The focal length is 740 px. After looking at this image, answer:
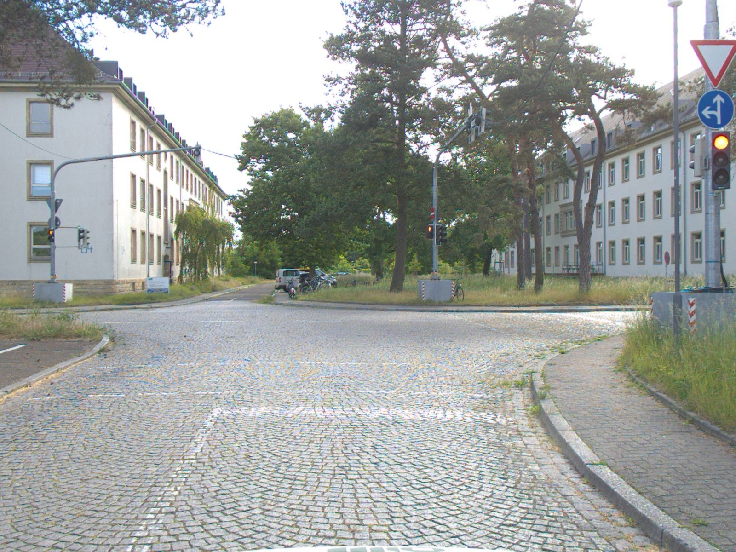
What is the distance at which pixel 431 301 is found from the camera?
109 feet

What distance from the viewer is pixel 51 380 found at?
11216 mm

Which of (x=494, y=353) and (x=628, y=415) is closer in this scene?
(x=628, y=415)

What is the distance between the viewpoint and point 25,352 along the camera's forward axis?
13797 mm

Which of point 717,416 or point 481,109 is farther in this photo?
point 481,109

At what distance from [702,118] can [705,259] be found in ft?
152

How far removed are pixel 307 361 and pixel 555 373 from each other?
4.08 m

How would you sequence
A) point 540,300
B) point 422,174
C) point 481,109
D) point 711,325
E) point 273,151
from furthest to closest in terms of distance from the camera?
1. point 273,151
2. point 422,174
3. point 540,300
4. point 481,109
5. point 711,325

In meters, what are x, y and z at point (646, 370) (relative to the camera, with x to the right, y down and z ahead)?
(3.69, 1.19, 9.94)

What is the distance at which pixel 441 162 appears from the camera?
121ft

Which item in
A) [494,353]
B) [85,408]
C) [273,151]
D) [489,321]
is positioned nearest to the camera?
[85,408]

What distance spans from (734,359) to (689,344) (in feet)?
7.05

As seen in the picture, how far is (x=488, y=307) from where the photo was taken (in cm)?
3136

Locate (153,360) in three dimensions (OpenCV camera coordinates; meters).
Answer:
(-3.81, 1.43, 13.09)

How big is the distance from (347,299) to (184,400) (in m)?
27.1

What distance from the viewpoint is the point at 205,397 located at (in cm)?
915

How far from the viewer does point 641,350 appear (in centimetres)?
1167

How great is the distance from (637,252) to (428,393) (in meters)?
59.7

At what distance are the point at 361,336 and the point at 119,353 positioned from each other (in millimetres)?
5634

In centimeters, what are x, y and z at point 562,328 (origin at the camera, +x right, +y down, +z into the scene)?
(535, 137, 2057)

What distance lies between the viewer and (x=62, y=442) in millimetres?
6786

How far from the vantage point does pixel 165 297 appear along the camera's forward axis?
4159 cm

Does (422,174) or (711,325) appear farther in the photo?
(422,174)
